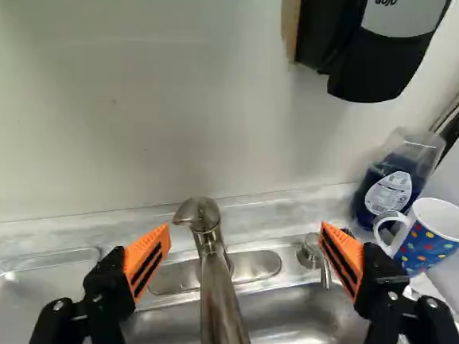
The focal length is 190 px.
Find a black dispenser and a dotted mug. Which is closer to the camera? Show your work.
Black dispenser: at (365, 34), depth ≈ 16.3 cm
Dotted mug: at (436, 228), depth ≈ 29.2 cm
Depths: 16.3 < 29.2
Closer to the camera: black dispenser
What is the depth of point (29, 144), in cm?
27.2
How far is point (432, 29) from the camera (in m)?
0.17
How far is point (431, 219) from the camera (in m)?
0.30
